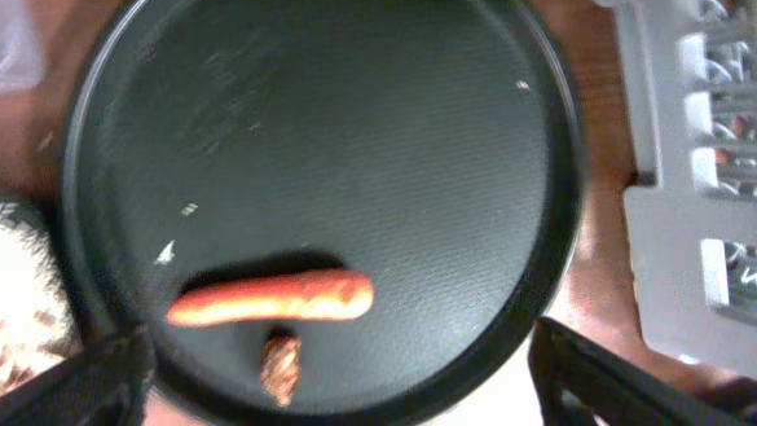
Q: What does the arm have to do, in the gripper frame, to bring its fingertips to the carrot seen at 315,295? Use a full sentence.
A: Go 1.8 cm to the left, 10.4 cm down and 14.2 cm forward.
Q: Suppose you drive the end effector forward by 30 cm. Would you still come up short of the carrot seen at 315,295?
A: no
